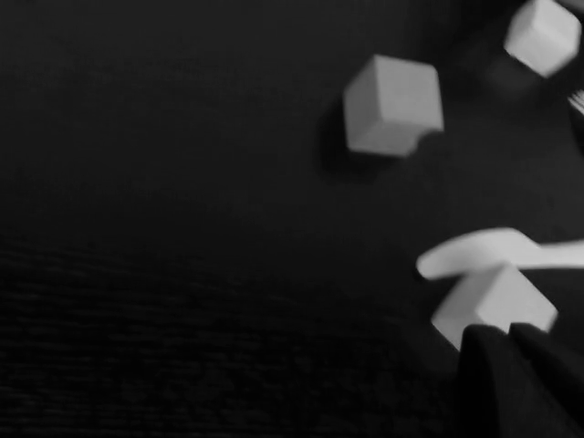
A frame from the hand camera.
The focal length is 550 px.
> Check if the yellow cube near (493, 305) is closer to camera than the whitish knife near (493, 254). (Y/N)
Y
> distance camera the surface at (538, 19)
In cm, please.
35.8 centimetres
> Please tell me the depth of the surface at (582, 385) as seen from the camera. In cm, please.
8.5 centimetres
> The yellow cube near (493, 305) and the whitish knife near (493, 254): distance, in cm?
5.6 centimetres
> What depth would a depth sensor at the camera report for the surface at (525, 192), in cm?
33.6 centimetres
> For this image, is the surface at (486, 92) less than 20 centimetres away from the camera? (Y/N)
N
